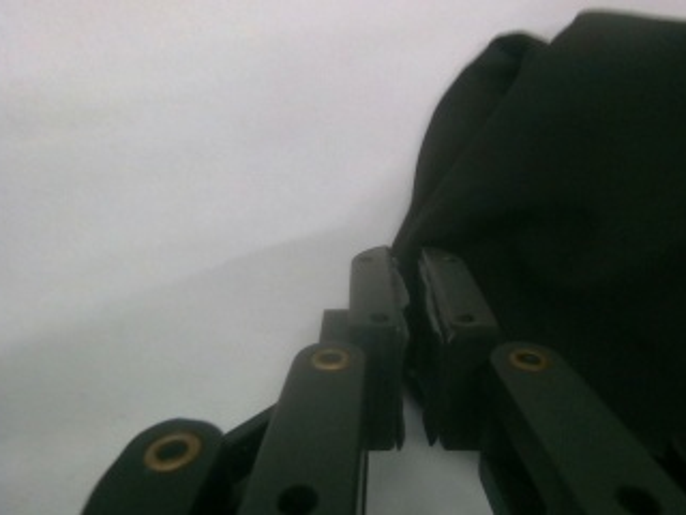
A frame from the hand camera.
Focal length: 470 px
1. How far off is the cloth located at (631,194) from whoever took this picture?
148 millimeters
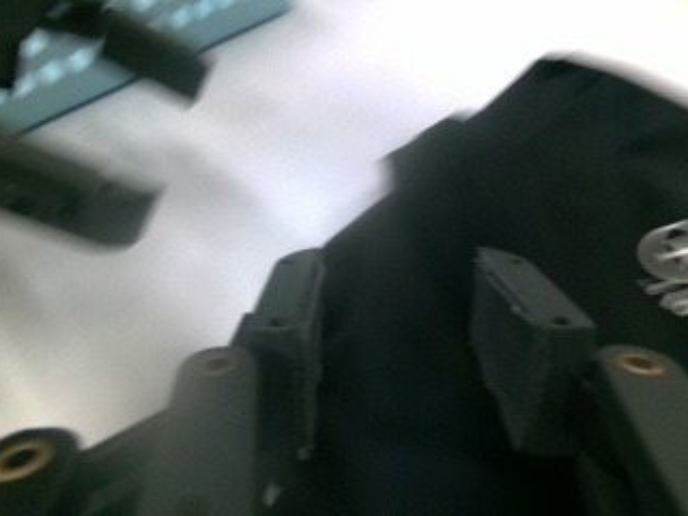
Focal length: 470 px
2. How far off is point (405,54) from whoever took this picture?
263 millimeters
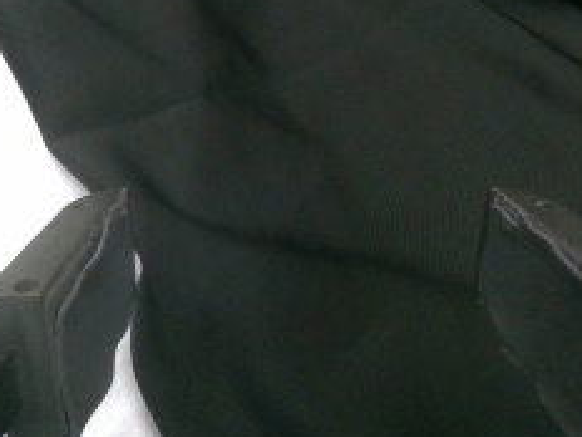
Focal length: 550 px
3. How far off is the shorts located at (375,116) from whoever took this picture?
164 millimeters
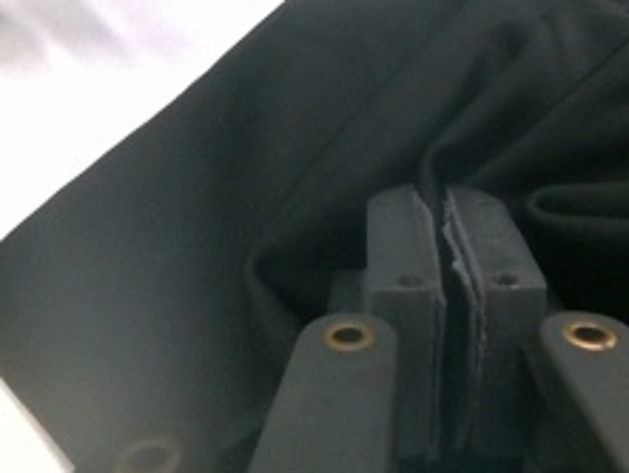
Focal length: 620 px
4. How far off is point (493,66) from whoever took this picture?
152 millimeters
